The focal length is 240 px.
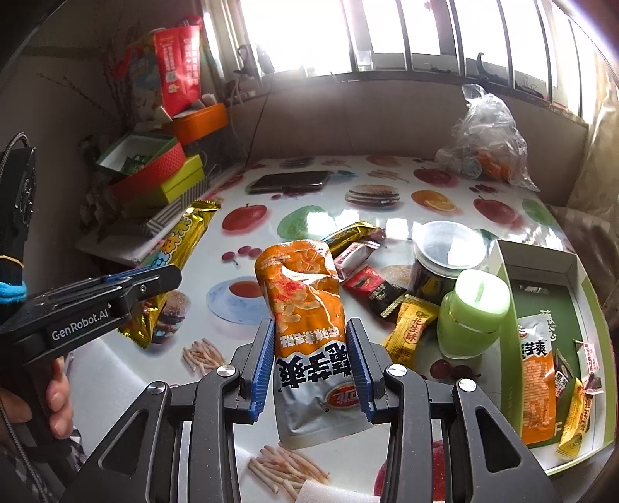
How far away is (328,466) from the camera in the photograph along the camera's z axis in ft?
0.415

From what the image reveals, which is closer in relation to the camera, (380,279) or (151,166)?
(380,279)

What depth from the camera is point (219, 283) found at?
0.291 meters

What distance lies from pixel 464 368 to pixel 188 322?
0.952 feet

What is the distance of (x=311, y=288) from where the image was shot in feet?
0.434

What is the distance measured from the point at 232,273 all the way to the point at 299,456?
0.755 feet

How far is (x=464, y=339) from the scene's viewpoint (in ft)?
0.471

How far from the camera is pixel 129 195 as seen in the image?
1.309 feet

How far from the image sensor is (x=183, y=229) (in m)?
0.171

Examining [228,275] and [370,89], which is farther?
[370,89]

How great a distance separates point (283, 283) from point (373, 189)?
331mm

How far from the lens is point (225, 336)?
0.229 metres

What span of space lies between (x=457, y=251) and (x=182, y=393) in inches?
8.40

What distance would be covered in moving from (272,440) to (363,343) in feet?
0.419

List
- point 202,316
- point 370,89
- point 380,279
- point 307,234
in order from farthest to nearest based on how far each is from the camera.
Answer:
1. point 370,89
2. point 307,234
3. point 202,316
4. point 380,279

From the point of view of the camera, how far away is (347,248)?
0.927ft

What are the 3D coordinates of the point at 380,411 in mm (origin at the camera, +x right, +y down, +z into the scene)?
(23, 48, 63)

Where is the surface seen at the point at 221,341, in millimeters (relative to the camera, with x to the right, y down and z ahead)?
(-90, 80, 226)

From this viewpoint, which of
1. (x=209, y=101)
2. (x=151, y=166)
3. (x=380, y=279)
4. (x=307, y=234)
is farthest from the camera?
(x=209, y=101)

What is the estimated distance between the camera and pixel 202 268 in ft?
1.048

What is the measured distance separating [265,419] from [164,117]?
0.687 m

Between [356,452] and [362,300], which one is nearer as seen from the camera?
[356,452]

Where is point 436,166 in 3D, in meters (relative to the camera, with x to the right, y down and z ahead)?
(0.282, -0.213, 0.437)
